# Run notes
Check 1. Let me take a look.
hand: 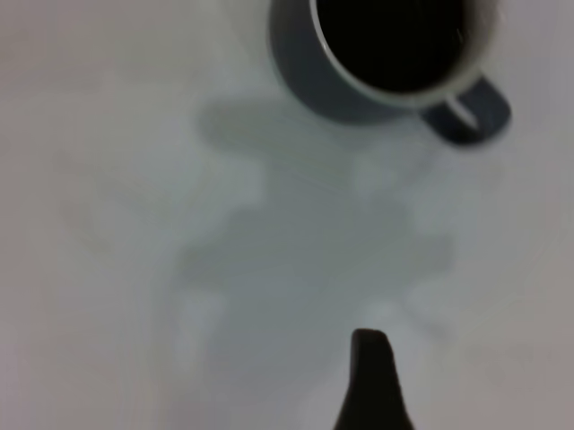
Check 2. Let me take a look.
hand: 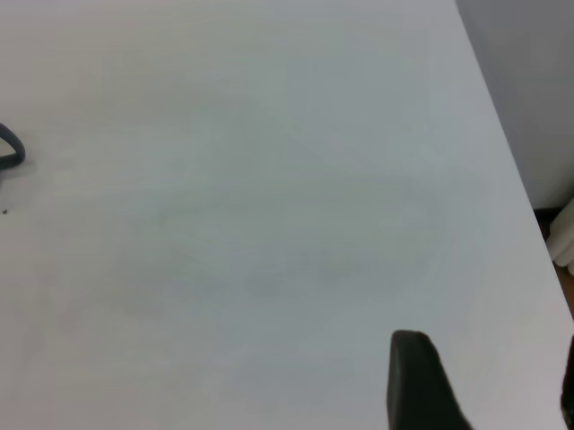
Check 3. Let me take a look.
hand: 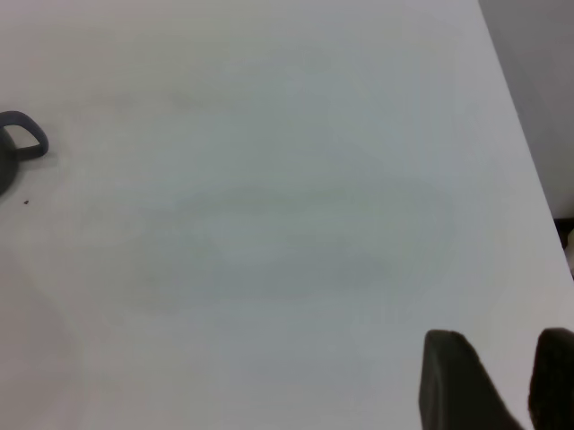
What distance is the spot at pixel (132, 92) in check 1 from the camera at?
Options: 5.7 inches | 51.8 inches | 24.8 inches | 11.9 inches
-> 11.9 inches
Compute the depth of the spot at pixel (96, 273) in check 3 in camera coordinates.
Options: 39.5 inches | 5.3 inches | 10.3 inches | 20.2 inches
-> 20.2 inches
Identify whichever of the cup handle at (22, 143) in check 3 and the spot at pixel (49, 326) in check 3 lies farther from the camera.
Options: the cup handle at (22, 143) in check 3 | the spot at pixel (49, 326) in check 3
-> the cup handle at (22, 143) in check 3
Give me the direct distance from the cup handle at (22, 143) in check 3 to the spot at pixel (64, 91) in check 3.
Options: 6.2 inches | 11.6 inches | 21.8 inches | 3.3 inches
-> 3.3 inches
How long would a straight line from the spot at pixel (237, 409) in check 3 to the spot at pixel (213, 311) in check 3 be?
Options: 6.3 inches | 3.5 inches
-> 3.5 inches
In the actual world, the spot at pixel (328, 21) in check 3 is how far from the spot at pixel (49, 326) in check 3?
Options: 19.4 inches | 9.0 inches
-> 19.4 inches
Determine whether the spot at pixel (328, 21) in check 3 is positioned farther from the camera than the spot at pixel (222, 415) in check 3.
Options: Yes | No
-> Yes
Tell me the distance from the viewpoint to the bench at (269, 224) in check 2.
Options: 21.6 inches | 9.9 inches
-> 21.6 inches
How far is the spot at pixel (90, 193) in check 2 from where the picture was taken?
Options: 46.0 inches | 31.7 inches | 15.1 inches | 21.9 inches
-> 21.9 inches
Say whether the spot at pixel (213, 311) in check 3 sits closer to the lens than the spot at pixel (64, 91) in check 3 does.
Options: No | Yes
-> Yes
